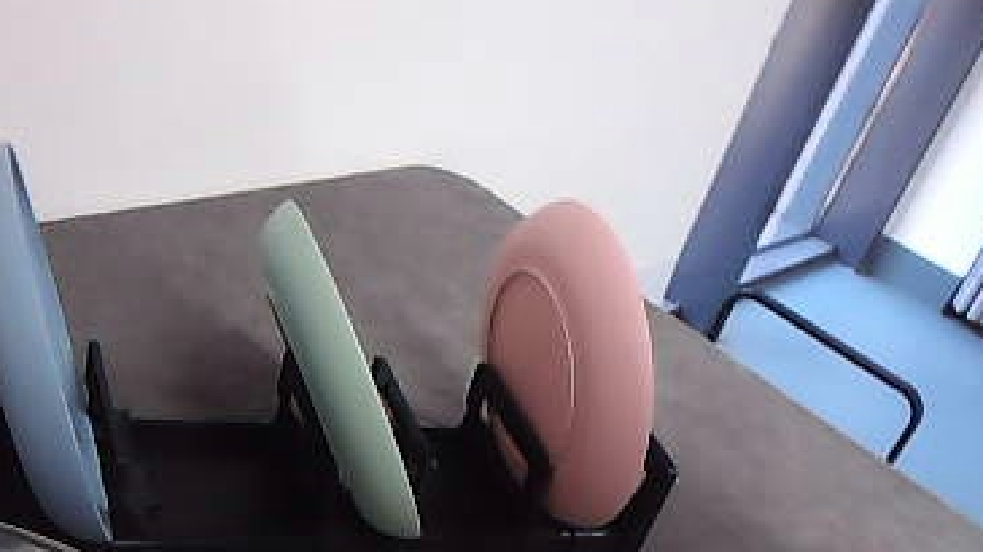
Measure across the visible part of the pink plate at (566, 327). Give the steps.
Actual size ~ 18.2 cm
Opposite edges: (528, 220), (624, 508)
Apparent size = sqrt((624 - 528)**2 + (508 - 220)**2) = 304 px
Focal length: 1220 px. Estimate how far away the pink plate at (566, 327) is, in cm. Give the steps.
Depth = focal length * actual size / apparent size = 1220 * 18.2 / 304 = 73.0 cm
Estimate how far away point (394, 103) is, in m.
1.152
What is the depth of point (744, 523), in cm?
89.1
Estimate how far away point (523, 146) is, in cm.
136.6
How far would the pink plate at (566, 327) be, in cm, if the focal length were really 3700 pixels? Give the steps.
Depth = focal length * actual size / apparent size = 3700 * 18.2 / 304 = 221.5 cm
